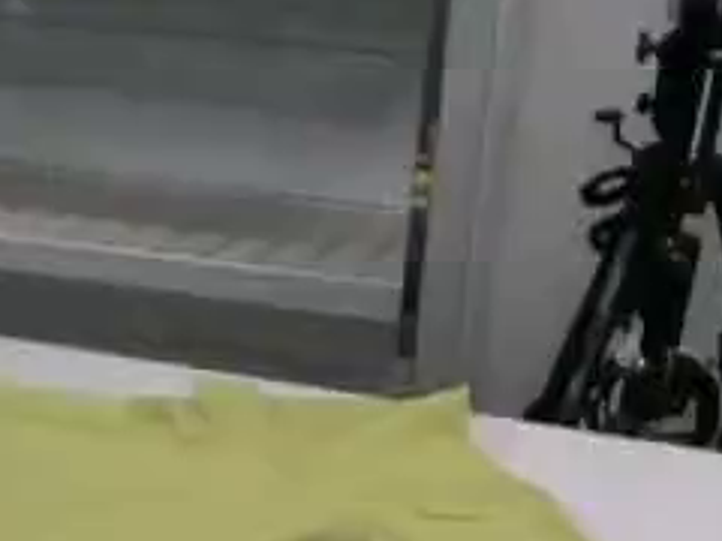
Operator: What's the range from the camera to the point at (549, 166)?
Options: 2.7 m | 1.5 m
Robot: 1.5 m
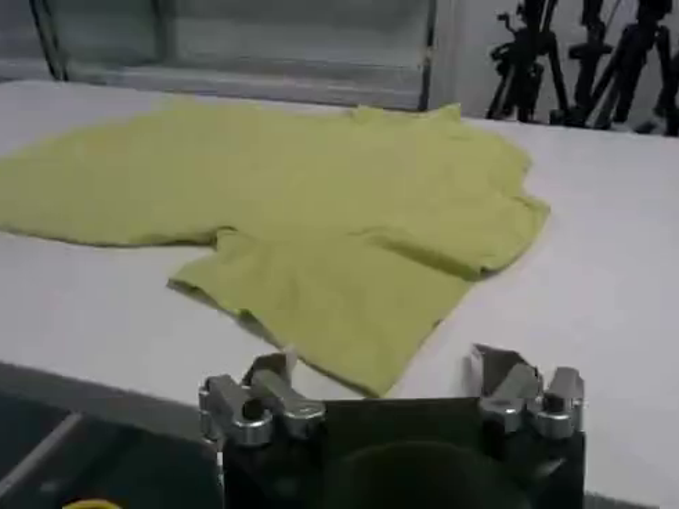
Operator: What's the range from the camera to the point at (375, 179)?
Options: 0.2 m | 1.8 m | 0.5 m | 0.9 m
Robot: 0.5 m
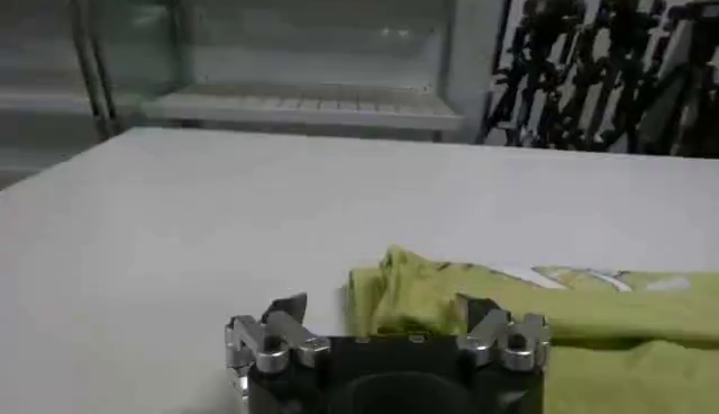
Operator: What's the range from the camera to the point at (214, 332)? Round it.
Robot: 0.2 m
